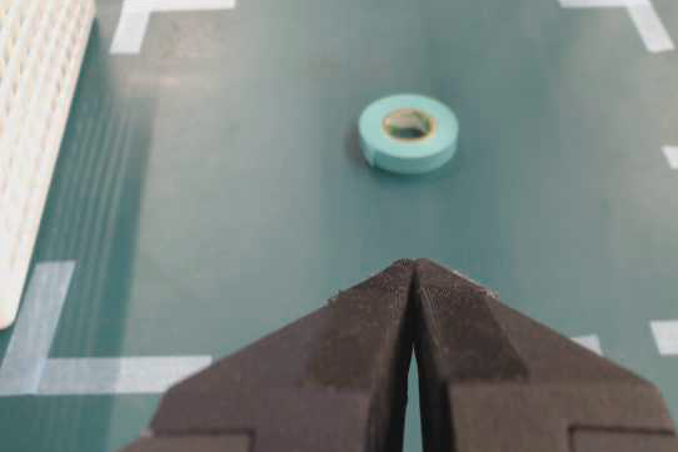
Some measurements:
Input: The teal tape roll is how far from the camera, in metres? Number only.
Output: 0.437
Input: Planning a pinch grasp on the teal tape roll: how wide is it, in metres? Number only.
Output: 0.051
